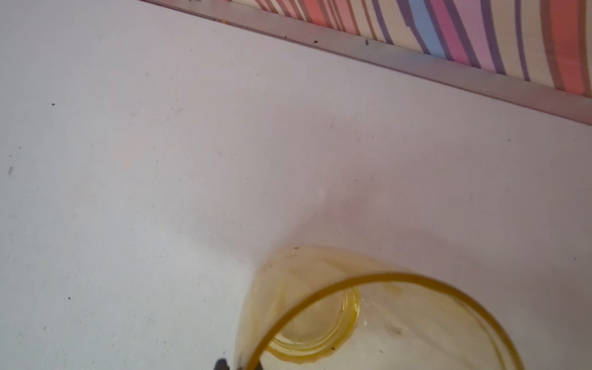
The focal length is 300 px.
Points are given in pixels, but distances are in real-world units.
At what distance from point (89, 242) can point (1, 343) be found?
0.081 metres

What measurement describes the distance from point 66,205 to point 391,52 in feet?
0.889

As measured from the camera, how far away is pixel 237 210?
0.645 ft

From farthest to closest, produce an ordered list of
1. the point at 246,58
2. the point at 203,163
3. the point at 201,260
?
the point at 246,58, the point at 203,163, the point at 201,260

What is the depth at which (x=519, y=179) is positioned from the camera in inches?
8.85

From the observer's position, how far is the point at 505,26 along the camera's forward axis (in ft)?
0.795

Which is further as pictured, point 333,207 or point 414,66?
point 414,66

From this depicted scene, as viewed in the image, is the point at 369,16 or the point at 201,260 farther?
the point at 369,16

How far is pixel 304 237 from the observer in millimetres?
196

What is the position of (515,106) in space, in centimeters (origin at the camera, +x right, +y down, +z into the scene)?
(14.4, -4.8, 24.1)

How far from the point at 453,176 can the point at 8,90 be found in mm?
339

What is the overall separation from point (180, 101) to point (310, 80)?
9.9 centimetres

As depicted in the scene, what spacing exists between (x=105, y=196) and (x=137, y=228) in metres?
0.034

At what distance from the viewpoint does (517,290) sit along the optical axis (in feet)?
0.663

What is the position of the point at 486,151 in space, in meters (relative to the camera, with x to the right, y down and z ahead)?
(0.121, -0.020, 0.229)

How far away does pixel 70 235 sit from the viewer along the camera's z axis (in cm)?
17.8

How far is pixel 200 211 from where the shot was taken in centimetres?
19.3

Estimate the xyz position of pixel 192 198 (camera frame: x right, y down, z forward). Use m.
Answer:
(-0.072, 0.009, 0.195)

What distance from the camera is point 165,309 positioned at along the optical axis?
172 mm

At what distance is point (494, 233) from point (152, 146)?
0.758ft

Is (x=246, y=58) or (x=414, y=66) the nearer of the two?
(x=246, y=58)

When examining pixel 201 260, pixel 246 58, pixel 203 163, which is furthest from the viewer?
pixel 246 58

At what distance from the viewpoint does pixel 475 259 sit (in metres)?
0.205
